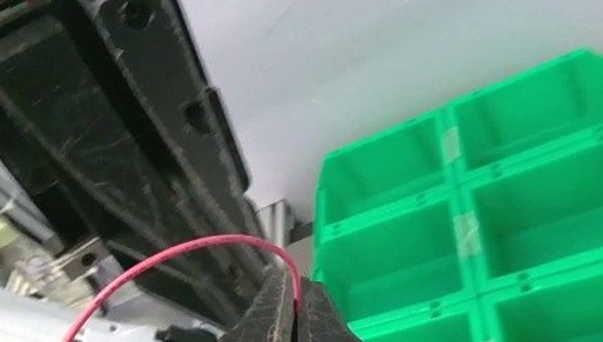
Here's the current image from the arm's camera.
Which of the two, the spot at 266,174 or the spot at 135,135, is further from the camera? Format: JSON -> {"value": "spot at 266,174"}
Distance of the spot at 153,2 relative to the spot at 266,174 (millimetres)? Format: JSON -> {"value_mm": 605}
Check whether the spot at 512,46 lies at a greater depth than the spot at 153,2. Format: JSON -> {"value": true}
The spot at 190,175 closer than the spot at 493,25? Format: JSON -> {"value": true}
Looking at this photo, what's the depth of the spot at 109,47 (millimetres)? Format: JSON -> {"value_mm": 163}
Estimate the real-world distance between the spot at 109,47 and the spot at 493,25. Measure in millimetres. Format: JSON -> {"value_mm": 553}
